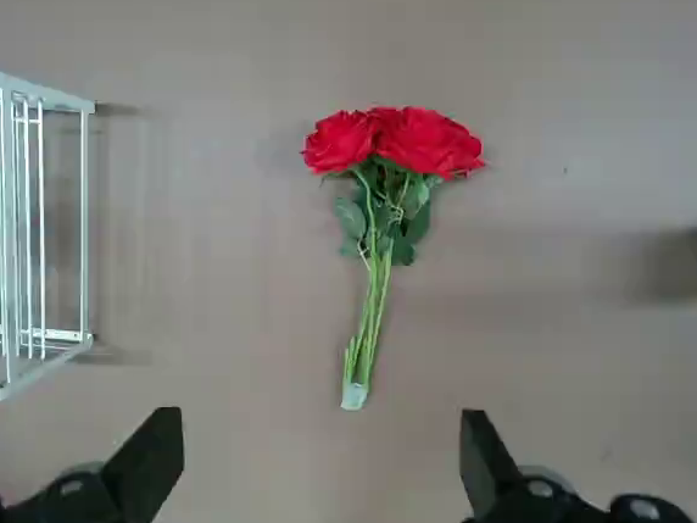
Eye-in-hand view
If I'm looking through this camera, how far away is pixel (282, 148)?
59.5 cm
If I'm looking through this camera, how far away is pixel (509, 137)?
58.8 cm
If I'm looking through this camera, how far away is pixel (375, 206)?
57.0 cm
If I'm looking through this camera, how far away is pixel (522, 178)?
59.5 cm
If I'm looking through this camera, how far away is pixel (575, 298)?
61.5 cm
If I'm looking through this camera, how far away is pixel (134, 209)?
60.7 cm
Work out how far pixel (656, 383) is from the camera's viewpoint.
62.8 cm
